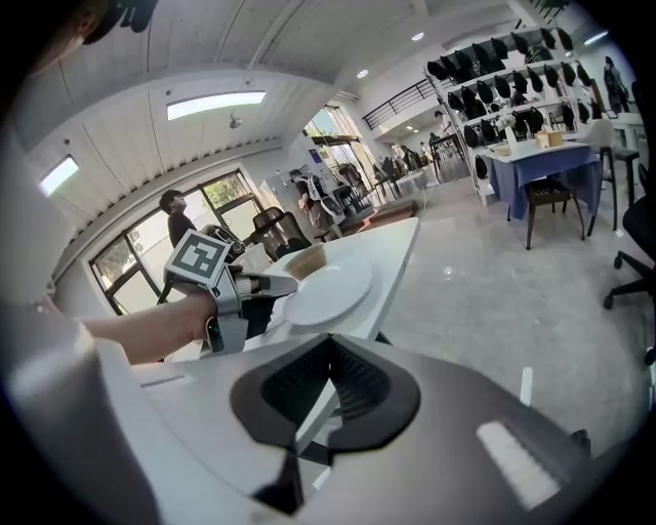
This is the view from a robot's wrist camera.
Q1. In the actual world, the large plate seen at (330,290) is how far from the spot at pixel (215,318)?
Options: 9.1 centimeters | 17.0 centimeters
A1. 17.0 centimeters

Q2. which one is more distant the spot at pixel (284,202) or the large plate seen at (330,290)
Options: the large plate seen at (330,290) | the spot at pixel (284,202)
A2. the spot at pixel (284,202)

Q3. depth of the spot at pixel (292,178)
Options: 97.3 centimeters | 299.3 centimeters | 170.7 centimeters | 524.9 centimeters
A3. 299.3 centimeters

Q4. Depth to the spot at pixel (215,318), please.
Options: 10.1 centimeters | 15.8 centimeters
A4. 15.8 centimeters

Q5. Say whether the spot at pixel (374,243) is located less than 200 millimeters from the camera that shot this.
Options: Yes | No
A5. No

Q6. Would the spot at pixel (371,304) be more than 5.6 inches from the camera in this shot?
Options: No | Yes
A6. Yes

